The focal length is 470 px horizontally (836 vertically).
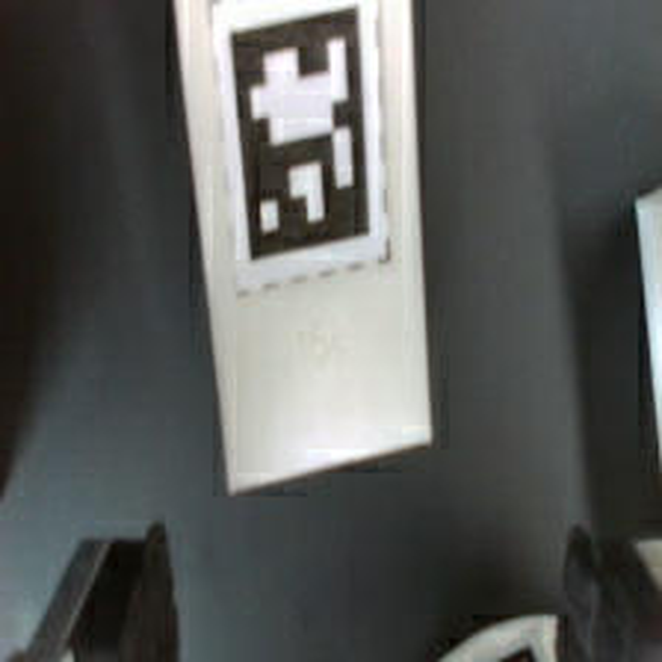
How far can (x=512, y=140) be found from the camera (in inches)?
4.30

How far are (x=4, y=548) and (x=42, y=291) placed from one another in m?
0.04

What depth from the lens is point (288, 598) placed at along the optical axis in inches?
4.76

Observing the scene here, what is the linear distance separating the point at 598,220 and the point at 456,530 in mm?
55

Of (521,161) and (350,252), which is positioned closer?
(350,252)

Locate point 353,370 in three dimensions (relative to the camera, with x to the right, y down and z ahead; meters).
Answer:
(0.003, 0.004, 0.078)

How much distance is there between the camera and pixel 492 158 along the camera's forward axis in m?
0.11

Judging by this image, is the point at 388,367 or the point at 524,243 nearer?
the point at 388,367

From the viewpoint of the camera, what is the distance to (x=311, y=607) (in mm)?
121

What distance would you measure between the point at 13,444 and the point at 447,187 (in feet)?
0.36

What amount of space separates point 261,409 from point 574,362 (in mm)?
81

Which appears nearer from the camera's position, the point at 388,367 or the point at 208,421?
the point at 388,367

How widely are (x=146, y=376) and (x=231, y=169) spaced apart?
0.05m

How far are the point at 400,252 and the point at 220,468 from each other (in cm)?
6.2

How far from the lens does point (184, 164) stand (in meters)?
0.11

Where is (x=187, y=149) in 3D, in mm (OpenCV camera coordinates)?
(-34, -23, 106)

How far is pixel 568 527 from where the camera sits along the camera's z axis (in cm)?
12.2

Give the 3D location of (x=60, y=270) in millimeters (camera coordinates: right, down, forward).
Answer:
(-63, -7, 108)

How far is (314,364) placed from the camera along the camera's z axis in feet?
0.26

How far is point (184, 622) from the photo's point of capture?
12.0cm

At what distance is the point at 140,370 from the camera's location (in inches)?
4.40
